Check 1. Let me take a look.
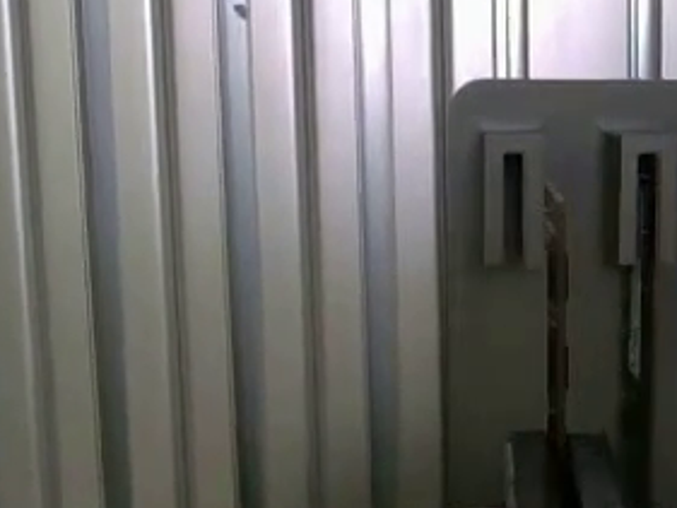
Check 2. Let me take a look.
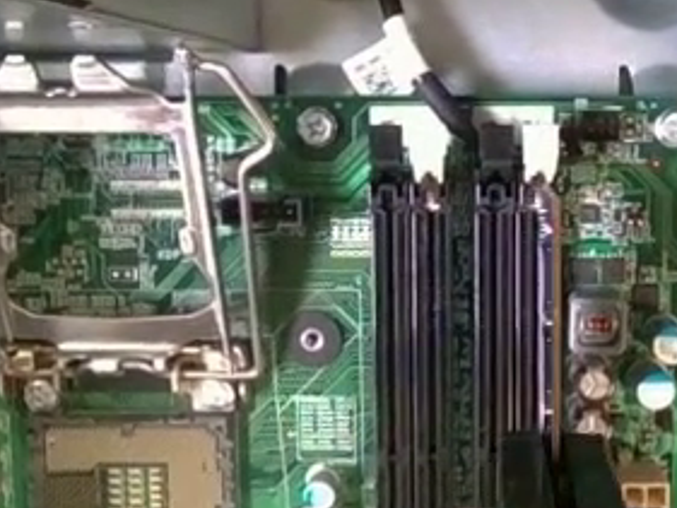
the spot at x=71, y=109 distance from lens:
17.3 centimetres.
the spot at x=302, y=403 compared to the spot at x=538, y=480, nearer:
The spot at x=538, y=480.
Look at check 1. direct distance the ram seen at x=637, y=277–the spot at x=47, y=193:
16.9 centimetres.
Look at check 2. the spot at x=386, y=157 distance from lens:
18.0 centimetres.
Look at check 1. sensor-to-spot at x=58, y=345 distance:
29.1 centimetres.
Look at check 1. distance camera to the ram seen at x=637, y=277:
25.9 centimetres.
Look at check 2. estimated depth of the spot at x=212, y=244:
18.9 centimetres.
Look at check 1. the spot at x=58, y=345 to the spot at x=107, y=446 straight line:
3.3 centimetres.
